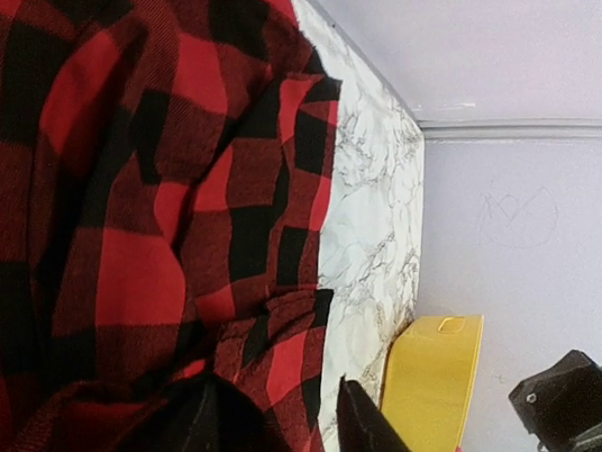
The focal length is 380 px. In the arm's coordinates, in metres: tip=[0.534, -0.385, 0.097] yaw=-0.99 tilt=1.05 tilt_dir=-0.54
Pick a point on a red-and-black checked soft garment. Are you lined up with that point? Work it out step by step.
Red-and-black checked soft garment: pixel (124, 99)
Going straight down, the gripper lands at: (136, 345)
Error right in the image ≈ -0.012 m
Error up in the image ≈ 0.083 m
Image right, in the arm's axes = (cos(yaw), sin(yaw)) = (cos(-0.99), sin(-0.99)) = (0.549, -0.836)
Image up, in the arm's axes = (-sin(yaw), cos(yaw)) = (0.836, 0.549)
Move = error right × image right + error up × image up = -0.012 × (0.549, -0.836) + 0.083 × (0.836, 0.549) = (0.063, 0.056) m
New position = tip + move = (0.534, -0.385) + (0.063, 0.056) = (0.597, -0.329) m
Distance to move = √(0.063² + 0.056²) = 0.084 m
Lined up (within 0.02 m)? 0.084 ≥ 0.02, so no
